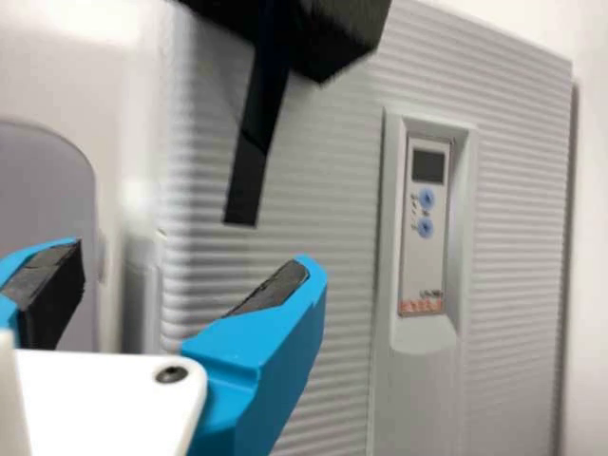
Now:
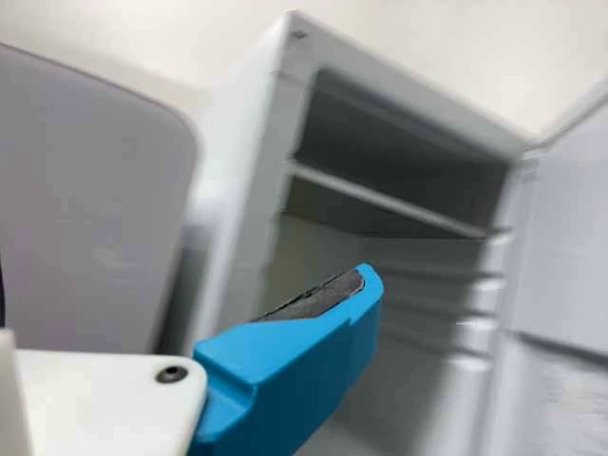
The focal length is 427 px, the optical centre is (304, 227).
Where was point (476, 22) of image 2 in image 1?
out of view
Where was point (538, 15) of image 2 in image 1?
out of view
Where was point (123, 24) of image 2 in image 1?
out of view
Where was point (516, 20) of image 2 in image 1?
out of view
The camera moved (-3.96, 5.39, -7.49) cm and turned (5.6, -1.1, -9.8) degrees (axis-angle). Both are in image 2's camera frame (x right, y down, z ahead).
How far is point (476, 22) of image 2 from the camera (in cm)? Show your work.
Match in image 1: out of view, so can't triangulate
Depth ~ 49.5 cm
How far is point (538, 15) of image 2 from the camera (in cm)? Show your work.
Match in image 1: out of view, so can't triangulate
Depth ~ 51.5 cm
